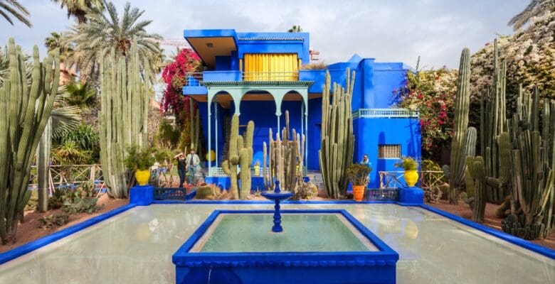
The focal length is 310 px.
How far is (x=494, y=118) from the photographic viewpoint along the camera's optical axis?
9039mm

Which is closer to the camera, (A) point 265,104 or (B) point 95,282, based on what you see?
(B) point 95,282

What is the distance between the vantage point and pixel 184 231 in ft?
21.6

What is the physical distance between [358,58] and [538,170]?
12.1m

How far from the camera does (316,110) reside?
16141 millimetres

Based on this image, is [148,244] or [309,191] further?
[309,191]

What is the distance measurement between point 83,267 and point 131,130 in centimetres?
650

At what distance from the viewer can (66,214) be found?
24.6ft

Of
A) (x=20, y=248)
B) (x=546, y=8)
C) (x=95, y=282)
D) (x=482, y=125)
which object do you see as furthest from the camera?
(x=546, y=8)

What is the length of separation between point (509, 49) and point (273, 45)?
1032cm

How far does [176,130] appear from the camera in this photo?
60.5ft

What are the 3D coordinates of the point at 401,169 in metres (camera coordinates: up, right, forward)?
(-1.10, 5.00, 12.56)

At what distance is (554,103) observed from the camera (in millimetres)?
6148

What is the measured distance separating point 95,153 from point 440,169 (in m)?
14.8

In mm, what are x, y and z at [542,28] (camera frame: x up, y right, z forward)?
(4358, 10114, 11914)

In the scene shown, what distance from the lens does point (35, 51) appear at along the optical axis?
597cm

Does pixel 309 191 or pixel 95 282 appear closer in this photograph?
pixel 95 282

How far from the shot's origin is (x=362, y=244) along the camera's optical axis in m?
4.72

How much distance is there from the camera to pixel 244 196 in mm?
10391

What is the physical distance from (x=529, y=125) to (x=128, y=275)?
7.62 m

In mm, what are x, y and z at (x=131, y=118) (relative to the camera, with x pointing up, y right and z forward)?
(767, -4851, 10359)

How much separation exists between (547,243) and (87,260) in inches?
318

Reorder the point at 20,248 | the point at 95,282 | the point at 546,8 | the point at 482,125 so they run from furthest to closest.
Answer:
1. the point at 546,8
2. the point at 482,125
3. the point at 20,248
4. the point at 95,282
